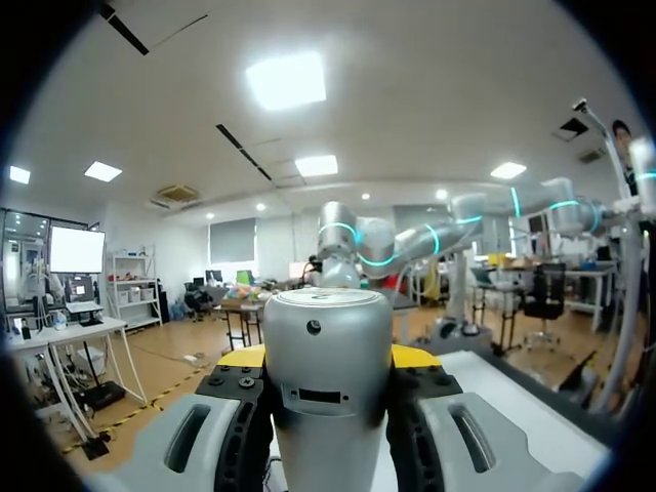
How far off is the spot at 249,233 from whoever took this picture (meters)? -> Approx. 5.02 m.
What's the distance to the probe located at 328,379 from the camera position (meters)? -> Approx. 0.07 m.
When you look at this picture and think about how far things are from the camera, which would you say is nearer, the spot at 336,173 or the spot at 479,219? -> The spot at 479,219.
Give the 3D distance separating the probe located at 328,379 and the spot at 336,173. Report lengths in meters. -> Approx. 3.81 m.
distance from camera to the spot at 154,238 (meters)? -> Approx. 3.69 m.
Estimate the distance between the camera and the spot at 396,112. Report lengths in meters. -> Approx. 1.93 m.
I want to know how far the spot at 249,233 is from the spot at 416,89. Report lengths in meters. -> Approx. 4.63 m.
